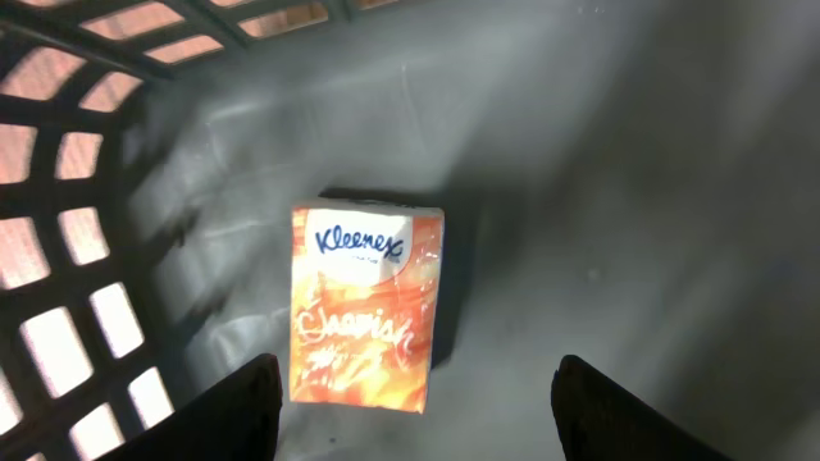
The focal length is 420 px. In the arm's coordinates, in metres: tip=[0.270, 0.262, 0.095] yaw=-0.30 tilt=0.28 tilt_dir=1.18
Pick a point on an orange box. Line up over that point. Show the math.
Orange box: pixel (365, 243)
Going straight down, the gripper lands at: (407, 313)
Offset right in the picture ≈ -0.013 m
Offset up in the picture ≈ 0.022 m
Picture right, in the arm's axes = (cos(yaw), sin(yaw)) = (cos(-0.30), sin(-0.30)) = (0.955, -0.296)
Picture up, in the arm's axes = (-sin(yaw), cos(yaw)) = (0.296, 0.955)
Move = offset right * picture right + offset up * picture up = -0.013 * (0.955, -0.296) + 0.022 * (0.296, 0.955) = (-0.006, 0.025) m
New position = tip + move = (0.270, 0.262) + (-0.006, 0.025) = (0.264, 0.287) m
Distance to move = sqrt((-0.006)^2 + 0.025^2) = 0.026 m
Lined up to begin with (within 0.02 m)? 0.026 >= 0.02, so no
